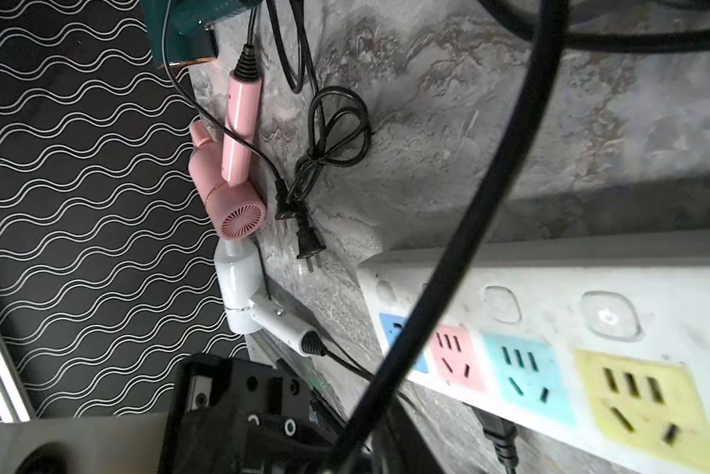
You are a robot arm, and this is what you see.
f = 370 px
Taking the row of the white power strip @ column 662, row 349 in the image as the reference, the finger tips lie below it.
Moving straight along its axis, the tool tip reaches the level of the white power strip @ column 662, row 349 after 2.3cm.
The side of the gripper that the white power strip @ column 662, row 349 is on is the right.
